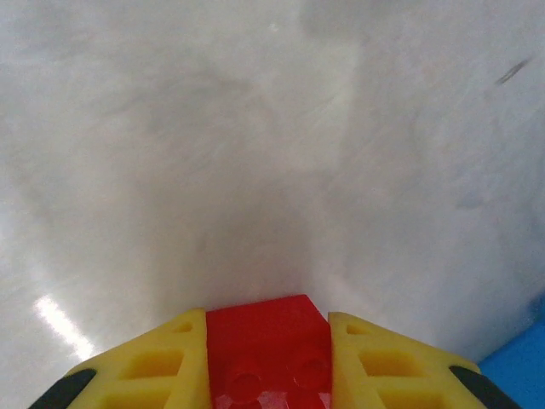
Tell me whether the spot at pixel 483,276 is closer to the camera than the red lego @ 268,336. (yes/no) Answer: No.
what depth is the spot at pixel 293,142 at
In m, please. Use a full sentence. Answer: The distance between the lens and the spot at pixel 293,142 is 0.09 metres.
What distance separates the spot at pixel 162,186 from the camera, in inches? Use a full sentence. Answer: The depth of the spot at pixel 162,186 is 3 inches.
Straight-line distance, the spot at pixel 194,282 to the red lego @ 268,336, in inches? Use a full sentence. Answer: The Euclidean distance from the spot at pixel 194,282 to the red lego @ 268,336 measures 1 inch.
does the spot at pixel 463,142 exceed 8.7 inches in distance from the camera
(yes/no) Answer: No.
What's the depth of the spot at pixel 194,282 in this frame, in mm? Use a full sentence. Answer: The range from the camera to the spot at pixel 194,282 is 97 millimetres.
